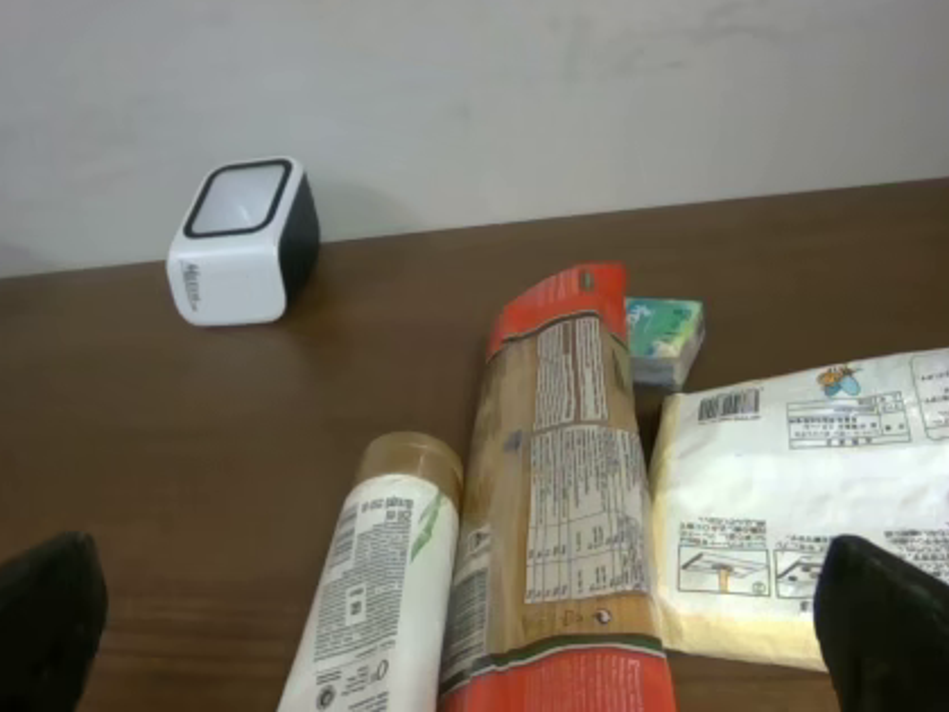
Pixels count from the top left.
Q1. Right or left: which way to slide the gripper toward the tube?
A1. left

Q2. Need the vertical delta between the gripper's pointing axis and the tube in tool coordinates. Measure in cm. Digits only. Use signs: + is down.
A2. 12.3

